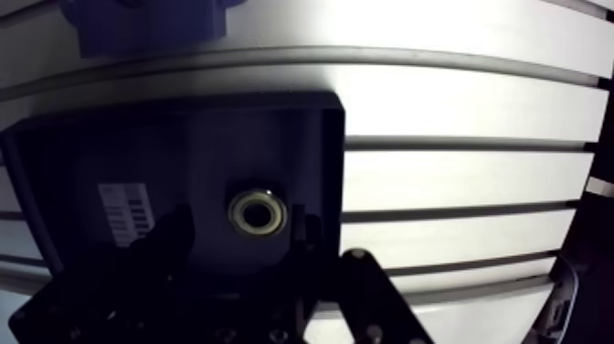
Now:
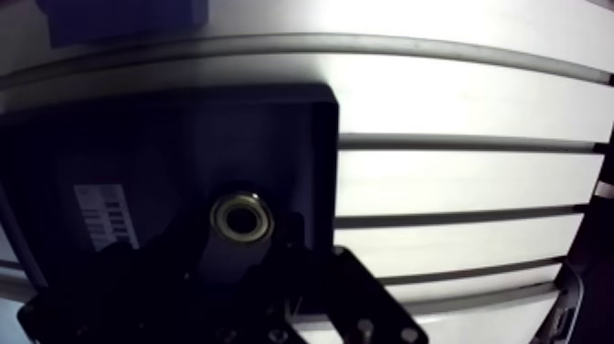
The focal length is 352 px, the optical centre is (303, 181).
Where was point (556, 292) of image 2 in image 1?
[551, 284]
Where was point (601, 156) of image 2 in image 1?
[591, 155]
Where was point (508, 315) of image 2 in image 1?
[505, 306]
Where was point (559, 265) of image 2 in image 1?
[554, 258]
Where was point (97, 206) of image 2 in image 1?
[120, 203]
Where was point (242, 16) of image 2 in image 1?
[256, 30]
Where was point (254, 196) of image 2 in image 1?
[268, 192]
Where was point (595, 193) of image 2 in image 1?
[586, 189]
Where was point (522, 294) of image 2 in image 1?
[518, 286]
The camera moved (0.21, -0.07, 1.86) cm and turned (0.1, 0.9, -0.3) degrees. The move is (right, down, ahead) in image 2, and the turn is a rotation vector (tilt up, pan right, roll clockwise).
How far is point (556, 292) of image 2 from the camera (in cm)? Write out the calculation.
Same point in image 1: (551, 284)
Lens distortion: too large to triangulate
Depth ≈ 23.0 cm
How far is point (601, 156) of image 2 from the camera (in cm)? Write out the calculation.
Same point in image 1: (591, 155)
Lens distortion: too large to triangulate
Depth ≈ 18.3 cm
